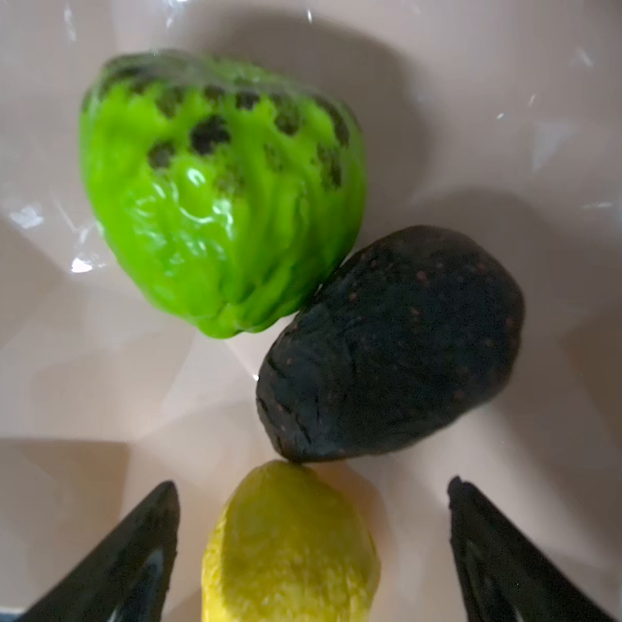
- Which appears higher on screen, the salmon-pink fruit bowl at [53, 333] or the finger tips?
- The salmon-pink fruit bowl at [53, 333]
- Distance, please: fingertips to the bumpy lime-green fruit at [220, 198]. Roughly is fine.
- 3 inches
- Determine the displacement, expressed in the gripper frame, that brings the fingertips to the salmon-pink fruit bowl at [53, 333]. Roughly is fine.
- Left 4 inches, up 1 inch, forward 2 inches
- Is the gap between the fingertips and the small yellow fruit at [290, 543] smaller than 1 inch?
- Yes
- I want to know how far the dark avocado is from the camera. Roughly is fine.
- 3 inches
